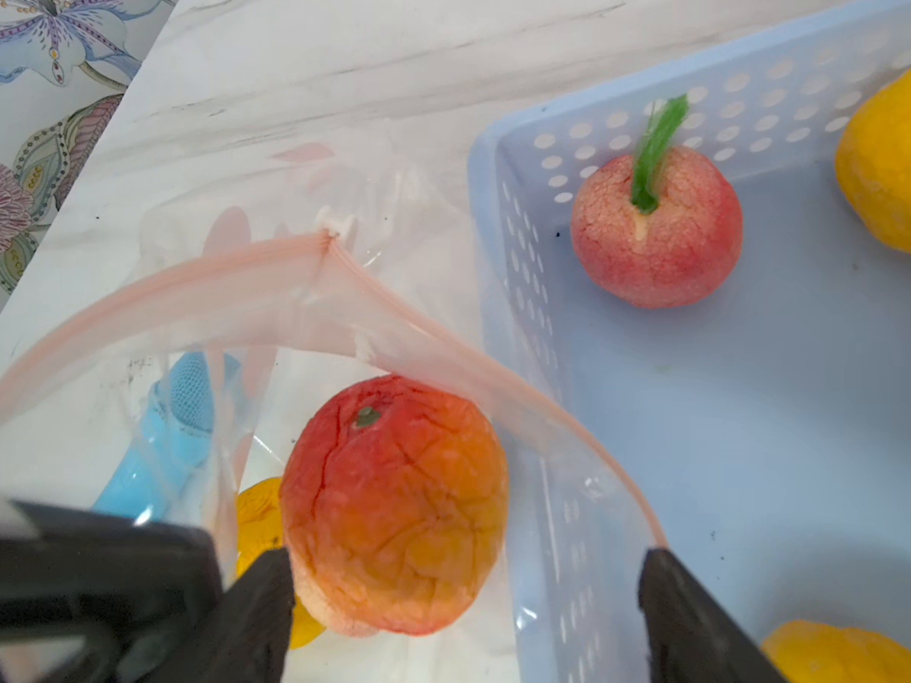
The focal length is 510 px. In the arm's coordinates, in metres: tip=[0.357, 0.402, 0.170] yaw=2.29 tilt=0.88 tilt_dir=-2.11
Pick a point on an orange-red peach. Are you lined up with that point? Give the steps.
Orange-red peach: pixel (395, 502)
Spot straight below the gripper: (541, 553)
Error right in the image ~ -0.024 m
Error up in the image ~ 0.013 m
Image right, in the arm's axes = (cos(yaw), sin(yaw)) = (cos(2.29), sin(2.29)) = (-0.659, 0.752)
Image up, in the arm's axes = (-sin(yaw), cos(yaw)) = (-0.752, -0.659)
Move = error right * image right + error up * image up = -0.024 * (-0.659, 0.752) + 0.013 * (-0.752, -0.659) = (0.006, -0.027) m
New position = tip + move = (0.357, 0.402) + (0.006, -0.027) = (0.363, 0.375) m
Distance to move = sqrt(0.006**2 + (-0.027)**2) = 0.028 m
Lined up (within 0.02 m)? 0.028 >= 0.02, so no
